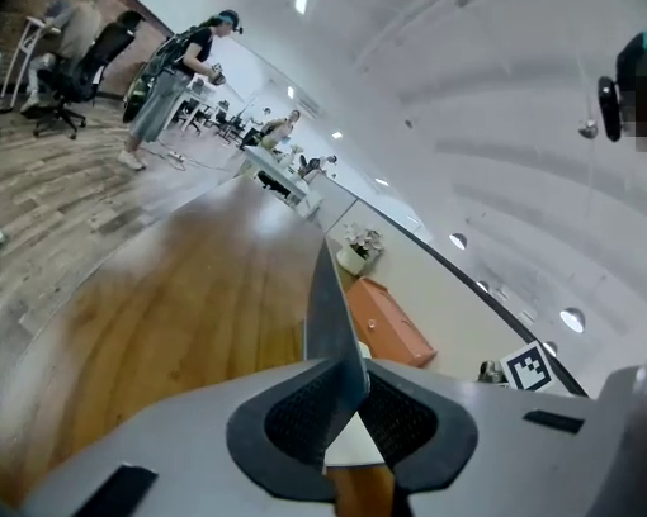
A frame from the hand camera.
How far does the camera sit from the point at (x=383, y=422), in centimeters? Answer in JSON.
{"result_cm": 7.4}
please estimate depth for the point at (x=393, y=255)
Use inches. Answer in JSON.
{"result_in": 27.3}
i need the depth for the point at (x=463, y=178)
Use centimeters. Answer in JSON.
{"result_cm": 365.4}
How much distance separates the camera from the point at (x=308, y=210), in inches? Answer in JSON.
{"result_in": 52.5}
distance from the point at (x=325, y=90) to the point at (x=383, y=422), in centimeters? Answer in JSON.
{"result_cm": 494.0}
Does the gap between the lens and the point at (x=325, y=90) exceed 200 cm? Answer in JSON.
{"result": true}
